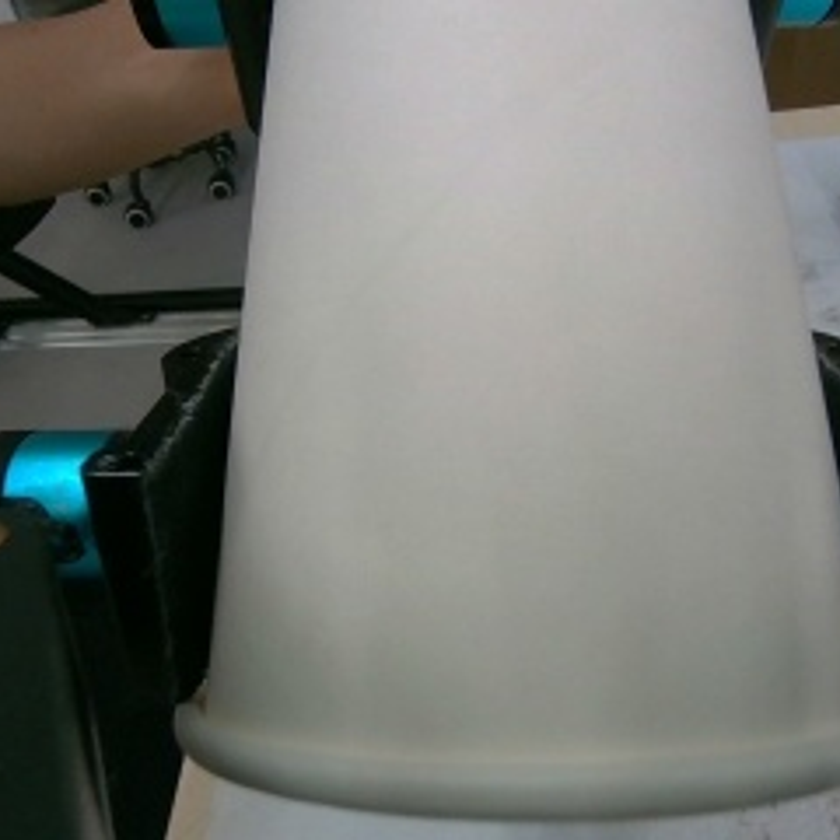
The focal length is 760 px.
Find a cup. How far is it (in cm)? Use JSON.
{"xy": [519, 404], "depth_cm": 7.1}
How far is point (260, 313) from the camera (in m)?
0.08
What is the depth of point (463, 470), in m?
0.07
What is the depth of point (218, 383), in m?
0.10
